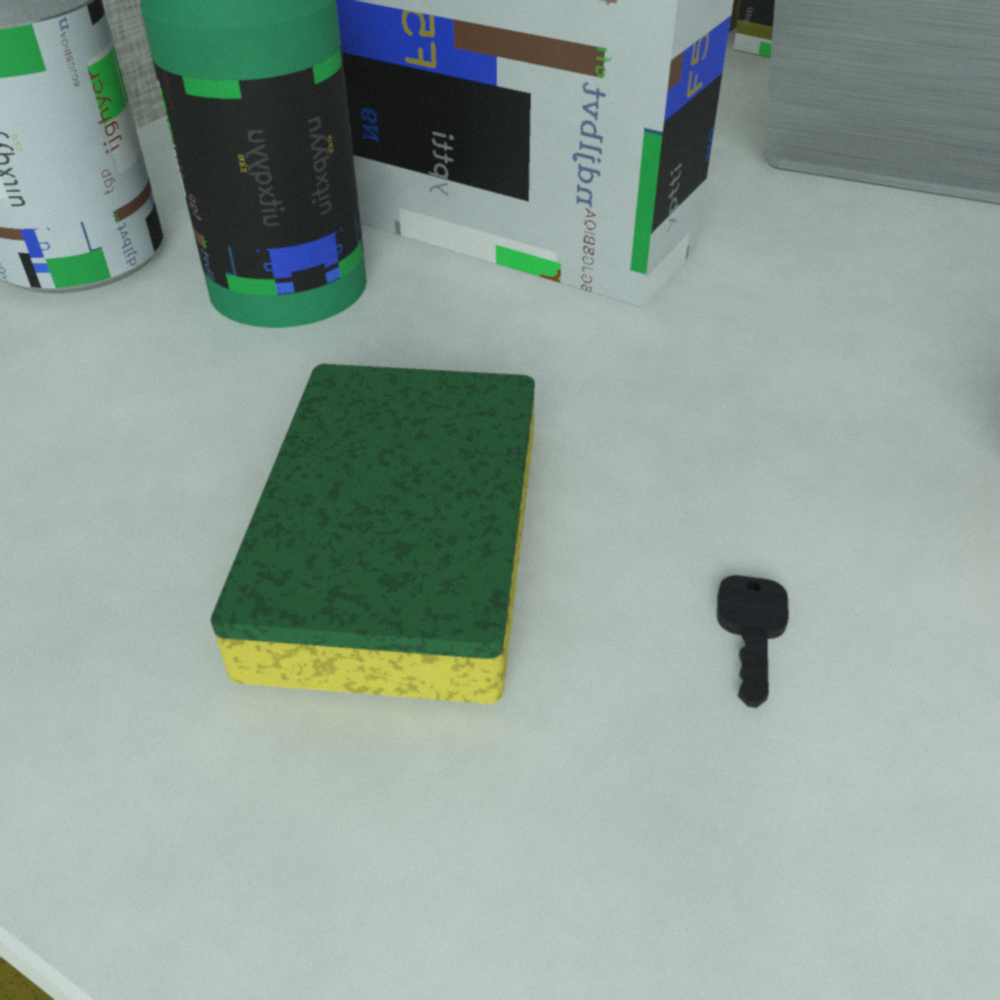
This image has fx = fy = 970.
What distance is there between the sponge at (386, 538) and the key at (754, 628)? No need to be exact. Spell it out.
eleven centimetres
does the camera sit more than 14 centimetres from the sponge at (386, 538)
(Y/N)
Y
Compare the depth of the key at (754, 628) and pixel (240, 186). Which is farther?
pixel (240, 186)
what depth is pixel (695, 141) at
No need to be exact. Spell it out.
thirty-eight centimetres
